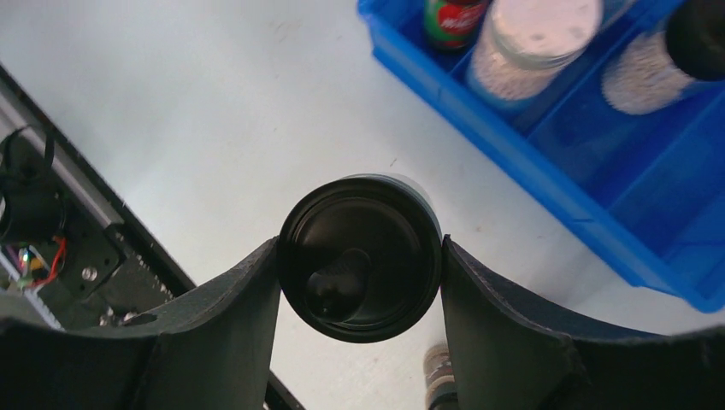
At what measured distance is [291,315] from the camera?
37.3 centimetres

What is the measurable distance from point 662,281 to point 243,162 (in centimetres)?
37.7

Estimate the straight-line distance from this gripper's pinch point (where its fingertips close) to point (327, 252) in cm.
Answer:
2.2

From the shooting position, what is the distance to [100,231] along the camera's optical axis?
39.3 cm

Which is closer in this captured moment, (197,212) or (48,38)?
(197,212)

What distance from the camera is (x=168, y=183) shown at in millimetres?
395

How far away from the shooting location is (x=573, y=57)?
20.8 cm

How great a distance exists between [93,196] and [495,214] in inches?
16.87

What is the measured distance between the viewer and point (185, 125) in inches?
15.57

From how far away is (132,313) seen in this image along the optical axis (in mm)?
393

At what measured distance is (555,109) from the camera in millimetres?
294

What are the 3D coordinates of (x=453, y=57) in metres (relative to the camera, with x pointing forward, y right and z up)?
(0.356, 0.085, 0.143)

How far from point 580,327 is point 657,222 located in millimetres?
350

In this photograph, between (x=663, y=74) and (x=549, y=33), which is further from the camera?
(x=663, y=74)

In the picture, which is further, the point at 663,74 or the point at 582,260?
the point at 582,260

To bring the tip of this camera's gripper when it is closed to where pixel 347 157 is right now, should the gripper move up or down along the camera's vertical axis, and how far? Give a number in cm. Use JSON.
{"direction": "up", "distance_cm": 6.5}

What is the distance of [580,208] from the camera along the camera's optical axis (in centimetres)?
26.8

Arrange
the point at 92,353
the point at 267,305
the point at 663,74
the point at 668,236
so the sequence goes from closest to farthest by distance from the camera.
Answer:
the point at 92,353 → the point at 267,305 → the point at 663,74 → the point at 668,236

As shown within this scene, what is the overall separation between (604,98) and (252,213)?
35.9 centimetres

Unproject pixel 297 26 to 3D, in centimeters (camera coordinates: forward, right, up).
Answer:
(38.4, -7.1, 18.7)

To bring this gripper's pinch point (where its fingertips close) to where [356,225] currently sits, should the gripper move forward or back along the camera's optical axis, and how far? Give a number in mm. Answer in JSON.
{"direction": "back", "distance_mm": 20}

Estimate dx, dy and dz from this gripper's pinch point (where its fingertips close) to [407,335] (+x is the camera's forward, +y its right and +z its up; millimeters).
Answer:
(209, 42, -110)

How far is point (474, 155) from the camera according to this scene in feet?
1.170

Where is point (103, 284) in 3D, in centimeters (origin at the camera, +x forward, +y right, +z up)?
(39.4, -28.3, -8.5)

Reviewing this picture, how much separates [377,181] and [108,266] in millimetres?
387

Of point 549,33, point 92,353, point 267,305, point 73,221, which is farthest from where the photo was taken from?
point 73,221

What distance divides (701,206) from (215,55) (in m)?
0.496
